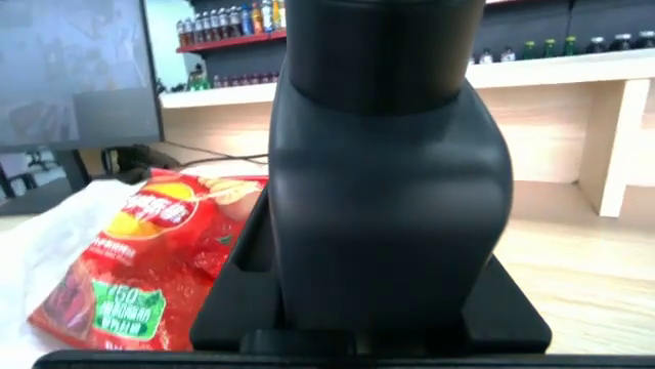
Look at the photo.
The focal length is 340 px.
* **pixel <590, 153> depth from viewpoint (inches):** 16.0
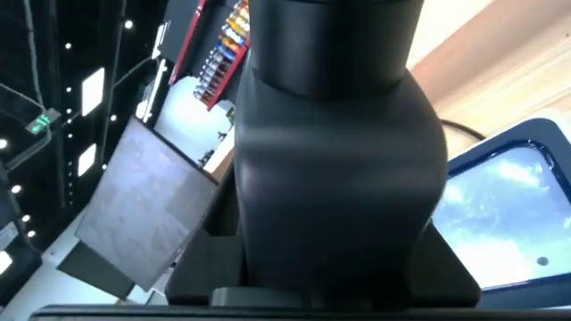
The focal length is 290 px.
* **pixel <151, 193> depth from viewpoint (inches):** 26.3
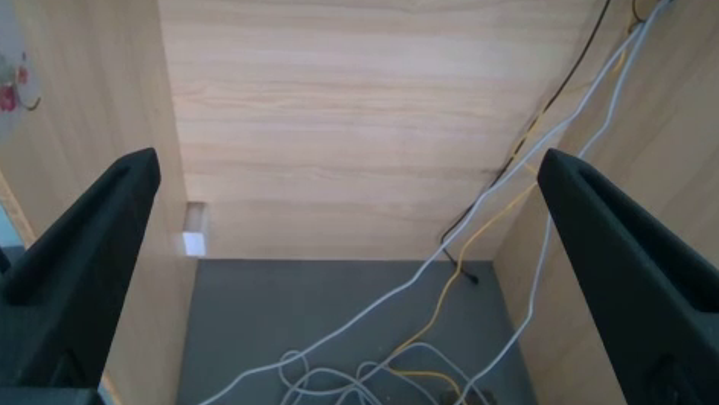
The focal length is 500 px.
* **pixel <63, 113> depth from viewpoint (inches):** 14.7
